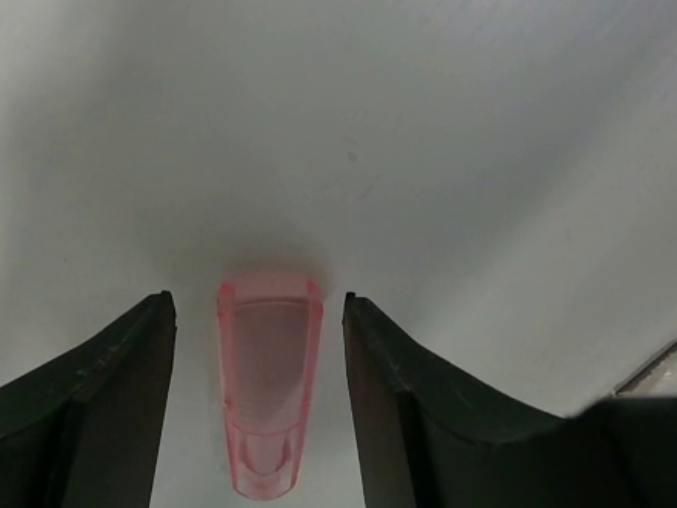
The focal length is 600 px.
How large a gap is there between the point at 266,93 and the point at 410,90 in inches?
1.23

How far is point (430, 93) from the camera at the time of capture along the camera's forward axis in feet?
0.44

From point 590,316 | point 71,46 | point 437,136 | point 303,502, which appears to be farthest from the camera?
point 303,502

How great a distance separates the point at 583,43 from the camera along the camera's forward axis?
0.436 ft

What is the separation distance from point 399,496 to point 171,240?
0.09 meters

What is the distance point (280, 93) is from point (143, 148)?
1.29 inches

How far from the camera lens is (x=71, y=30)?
0.11m

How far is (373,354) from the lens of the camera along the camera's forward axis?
100mm

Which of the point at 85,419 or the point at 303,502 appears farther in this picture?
the point at 303,502

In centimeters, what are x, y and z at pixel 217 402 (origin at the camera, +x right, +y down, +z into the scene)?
(-3.6, 4.4, 17.7)

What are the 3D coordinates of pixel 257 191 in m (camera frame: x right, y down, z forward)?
(-0.019, -0.015, 0.140)

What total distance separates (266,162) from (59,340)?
7.5 centimetres

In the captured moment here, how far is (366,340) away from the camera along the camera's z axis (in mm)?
108

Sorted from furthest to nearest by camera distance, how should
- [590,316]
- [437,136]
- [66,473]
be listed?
1. [590,316]
2. [437,136]
3. [66,473]

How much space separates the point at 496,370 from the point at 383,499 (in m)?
0.10

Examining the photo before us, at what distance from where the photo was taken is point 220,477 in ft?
0.65

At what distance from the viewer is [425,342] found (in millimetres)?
177

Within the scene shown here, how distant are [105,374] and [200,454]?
0.365 feet

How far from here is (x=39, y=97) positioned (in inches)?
4.67

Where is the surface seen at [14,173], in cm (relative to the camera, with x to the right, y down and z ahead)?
(-7.2, -1.8, 12.7)

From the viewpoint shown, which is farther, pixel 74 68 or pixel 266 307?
pixel 266 307

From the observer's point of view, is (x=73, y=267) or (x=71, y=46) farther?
(x=73, y=267)

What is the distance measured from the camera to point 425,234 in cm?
15.5
